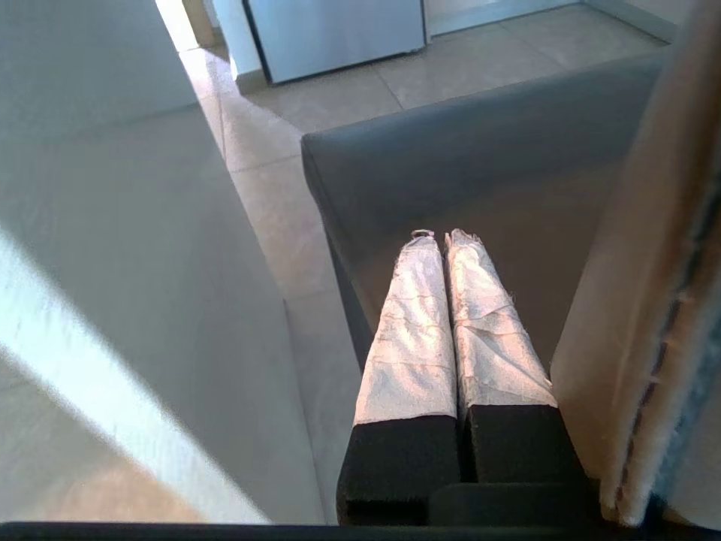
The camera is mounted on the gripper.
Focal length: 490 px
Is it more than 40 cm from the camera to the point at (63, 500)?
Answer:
Yes
